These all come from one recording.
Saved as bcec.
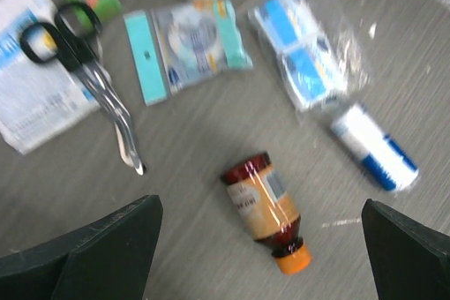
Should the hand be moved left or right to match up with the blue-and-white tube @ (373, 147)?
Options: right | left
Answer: right
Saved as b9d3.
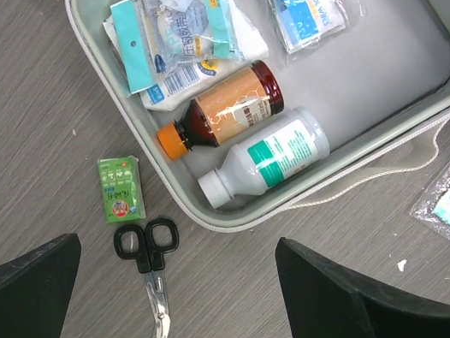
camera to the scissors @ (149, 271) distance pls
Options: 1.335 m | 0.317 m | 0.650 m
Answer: 0.317 m
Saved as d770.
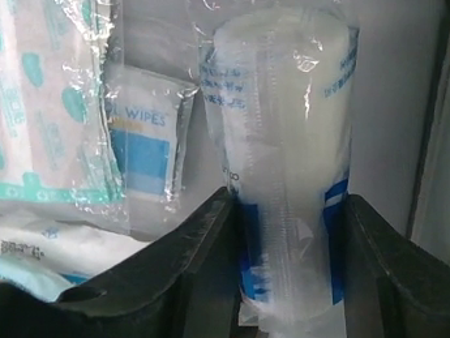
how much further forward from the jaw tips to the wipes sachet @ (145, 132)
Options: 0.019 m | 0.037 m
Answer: 0.037 m
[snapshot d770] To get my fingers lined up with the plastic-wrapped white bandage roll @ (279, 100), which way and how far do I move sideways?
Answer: Left: 0.001 m.
